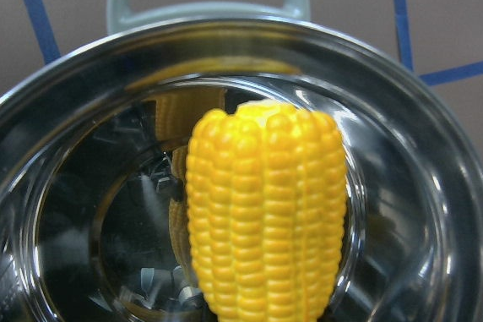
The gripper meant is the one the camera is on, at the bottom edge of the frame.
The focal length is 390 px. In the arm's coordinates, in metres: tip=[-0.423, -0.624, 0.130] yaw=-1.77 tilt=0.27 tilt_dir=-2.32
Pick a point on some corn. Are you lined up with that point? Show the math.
Corn: at (265, 174)
Spot straight below the gripper: (207, 207)
Error right in the picture ≈ -0.010 m, after correcting for the viewing angle (in raw pixels, the point is right of the landing spot)
Error up in the picture ≈ 0.066 m
Picture right, in the arm's axes = (cos(yaw), sin(yaw)) = (cos(-1.77), sin(-1.77)) = (-0.198, -0.980)
Picture up, in the arm's axes = (-sin(yaw), cos(yaw)) = (0.980, -0.198)
Move = error right × picture right + error up × picture up = -0.010 × (-0.198, -0.980) + 0.066 × (0.980, -0.198) = (0.067, -0.003) m
Target = tip + move = (-0.423, -0.624) + (0.067, -0.003) = (-0.356, -0.627) m
Distance to move = √(0.067² + (-0.003)²) = 0.067 m
Lined up (within 0.02 m)? 0.067 ≥ 0.02, so no
